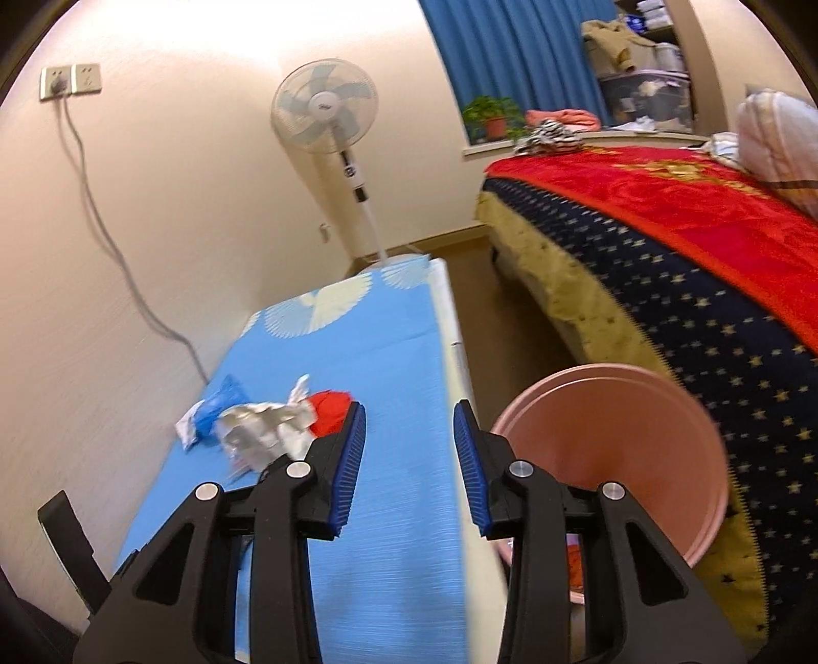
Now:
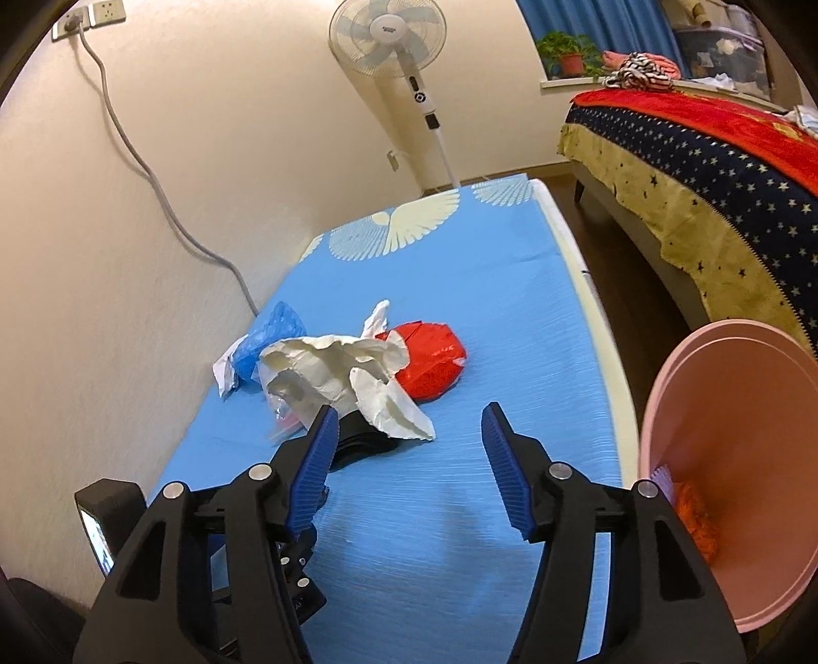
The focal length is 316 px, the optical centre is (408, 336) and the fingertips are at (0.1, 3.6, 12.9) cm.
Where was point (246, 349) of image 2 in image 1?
[204, 411]
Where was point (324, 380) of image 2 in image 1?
[263, 433]
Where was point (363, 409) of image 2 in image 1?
[288, 451]
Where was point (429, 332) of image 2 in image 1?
[334, 398]
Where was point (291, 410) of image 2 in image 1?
[241, 456]
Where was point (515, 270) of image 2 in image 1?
[402, 347]
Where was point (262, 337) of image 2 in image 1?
[215, 403]
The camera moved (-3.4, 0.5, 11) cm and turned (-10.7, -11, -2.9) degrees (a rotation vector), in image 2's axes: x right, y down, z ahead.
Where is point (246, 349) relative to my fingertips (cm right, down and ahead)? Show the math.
Same point in image 1: (204, 411)
Lens distortion: too large to triangulate
Depth: about 32.3 cm
Right of the camera: about -18.3 cm
Down from the camera: about 1.5 cm
Offset = (right, down, depth) - fingertips = (-18.3, 1.5, 32.3) - (0.1, 3.6, 12.9) = (-18.4, -2.1, 19.4) cm
Would closing now pinch that exact spot? no
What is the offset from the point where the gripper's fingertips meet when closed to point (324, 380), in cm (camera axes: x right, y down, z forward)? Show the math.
Same point in image 1: (263, 433)
Lens distortion: too large to triangulate
Depth: about 21.4 cm
Right of the camera: about -5.9 cm
Down from the camera: about 3.1 cm
Offset = (right, down, depth) - fingertips = (-5.9, 3.1, 21.4) - (0.1, 3.6, 12.9) = (-6.0, -0.5, 8.5) cm
Would closing now pinch that exact spot? no
